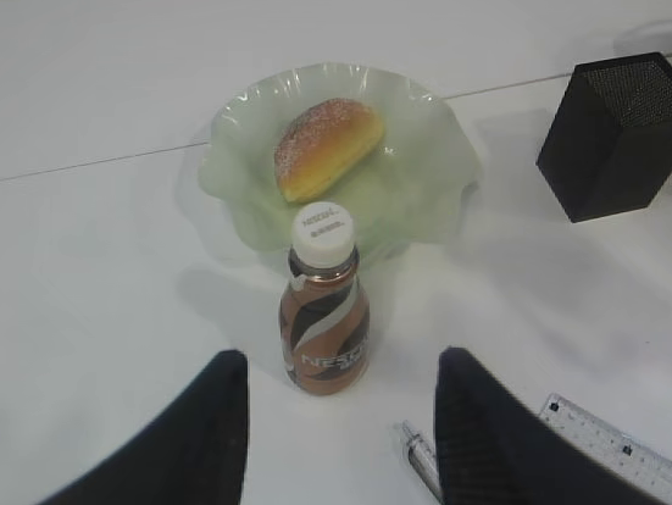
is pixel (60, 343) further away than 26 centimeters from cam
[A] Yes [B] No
A
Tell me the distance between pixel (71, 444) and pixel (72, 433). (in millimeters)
7 millimeters
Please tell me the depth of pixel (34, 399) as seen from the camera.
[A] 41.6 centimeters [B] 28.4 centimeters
A
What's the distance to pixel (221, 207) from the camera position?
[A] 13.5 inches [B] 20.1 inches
B
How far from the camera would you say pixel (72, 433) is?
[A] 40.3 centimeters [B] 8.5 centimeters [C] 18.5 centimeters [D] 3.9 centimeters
A
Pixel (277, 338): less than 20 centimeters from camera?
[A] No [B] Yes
A
